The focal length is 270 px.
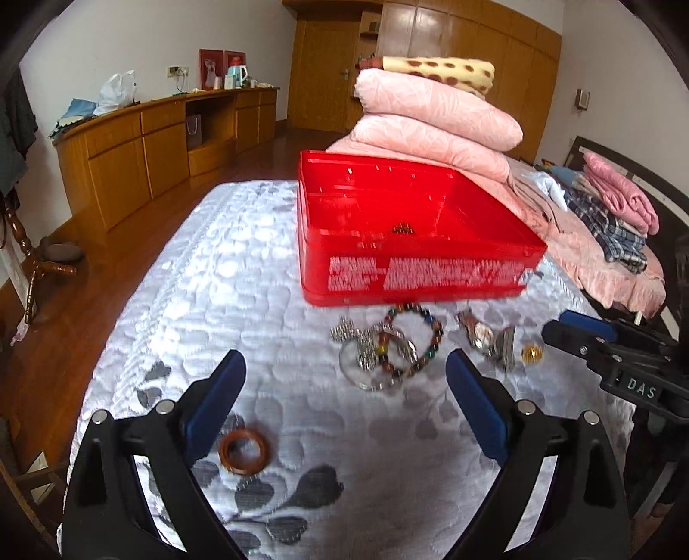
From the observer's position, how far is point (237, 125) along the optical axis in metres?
1.817

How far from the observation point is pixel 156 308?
0.182 m

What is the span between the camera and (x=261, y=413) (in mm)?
139

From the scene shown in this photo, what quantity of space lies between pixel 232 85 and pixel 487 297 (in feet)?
7.811

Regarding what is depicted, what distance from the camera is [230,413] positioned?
135 millimetres

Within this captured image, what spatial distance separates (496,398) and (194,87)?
2.629m

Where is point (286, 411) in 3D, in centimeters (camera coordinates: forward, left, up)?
(14.3, 3.6, -7.7)

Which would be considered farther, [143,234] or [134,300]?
[143,234]

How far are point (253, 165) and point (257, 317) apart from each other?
6.707 feet

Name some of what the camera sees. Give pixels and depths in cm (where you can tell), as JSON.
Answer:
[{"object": "brown ring", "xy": [243, 450]}, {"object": "silver watch", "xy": [478, 334], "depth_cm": 20.3}, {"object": "quilted bed cover", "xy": [215, 280], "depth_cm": 21.7}, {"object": "coloured bead bracelet", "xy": [434, 342]}, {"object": "wooden sideboard", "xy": [142, 151], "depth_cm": 100.8}, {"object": "red box", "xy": [414, 241], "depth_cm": 18.2}]

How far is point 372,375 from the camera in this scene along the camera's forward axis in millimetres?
171

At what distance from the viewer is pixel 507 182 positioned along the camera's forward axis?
0.865 metres

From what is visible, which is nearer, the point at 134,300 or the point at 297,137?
the point at 134,300

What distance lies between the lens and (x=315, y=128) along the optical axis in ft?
11.529

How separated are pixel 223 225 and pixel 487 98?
140.53 inches

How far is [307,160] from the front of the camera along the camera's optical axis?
1.100ft

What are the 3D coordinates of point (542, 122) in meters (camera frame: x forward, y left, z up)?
(2.248, -2.559, 2.095)

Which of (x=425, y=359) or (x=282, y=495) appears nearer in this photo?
(x=282, y=495)
